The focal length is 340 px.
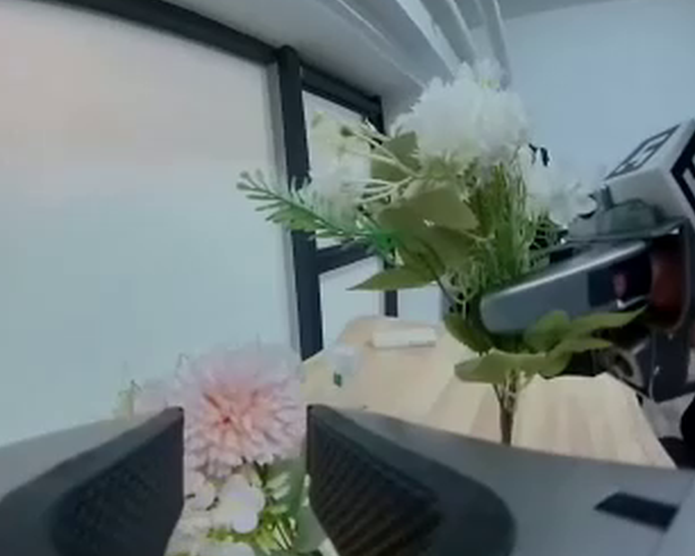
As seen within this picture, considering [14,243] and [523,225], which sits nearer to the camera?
[523,225]

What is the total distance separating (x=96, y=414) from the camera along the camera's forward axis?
0.686 metres

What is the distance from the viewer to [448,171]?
163mm

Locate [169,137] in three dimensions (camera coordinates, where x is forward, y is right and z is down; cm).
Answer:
(83.8, -49.8, -40.8)

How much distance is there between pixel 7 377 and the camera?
496mm

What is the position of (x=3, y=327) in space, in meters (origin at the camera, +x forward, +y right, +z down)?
(0.486, -0.700, 0.131)

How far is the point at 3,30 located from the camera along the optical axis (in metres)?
0.390

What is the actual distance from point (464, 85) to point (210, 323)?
1.006 metres

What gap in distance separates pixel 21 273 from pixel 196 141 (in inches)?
25.00

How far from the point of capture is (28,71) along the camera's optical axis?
466 millimetres

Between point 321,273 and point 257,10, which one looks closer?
point 257,10

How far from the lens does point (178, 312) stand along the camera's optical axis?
0.901 meters

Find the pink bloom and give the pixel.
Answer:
(244, 414)

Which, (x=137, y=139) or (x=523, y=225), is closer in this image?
(x=523, y=225)

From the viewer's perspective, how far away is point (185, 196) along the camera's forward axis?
90.2 cm

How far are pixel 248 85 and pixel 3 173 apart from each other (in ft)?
2.967

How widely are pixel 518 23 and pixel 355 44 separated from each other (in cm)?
191.2

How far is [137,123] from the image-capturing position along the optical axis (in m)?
0.743
